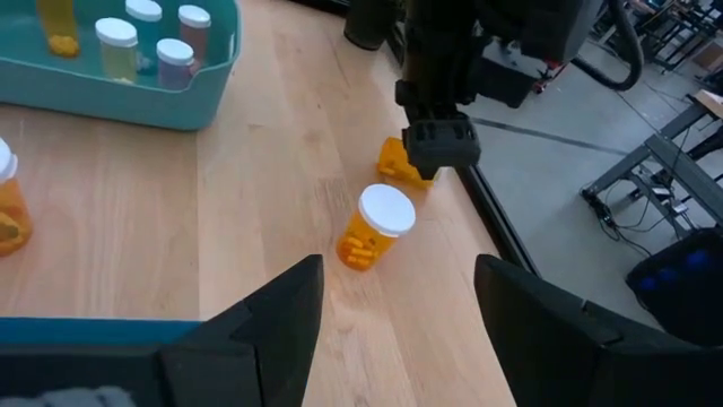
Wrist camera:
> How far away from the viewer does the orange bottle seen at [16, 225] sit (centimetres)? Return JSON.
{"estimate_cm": 20.7}
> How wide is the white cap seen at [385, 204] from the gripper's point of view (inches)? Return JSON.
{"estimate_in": 1.7}
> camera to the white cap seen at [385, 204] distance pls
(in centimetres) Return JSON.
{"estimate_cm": 27.4}
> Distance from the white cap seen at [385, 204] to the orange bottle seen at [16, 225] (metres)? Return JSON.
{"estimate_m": 0.226}
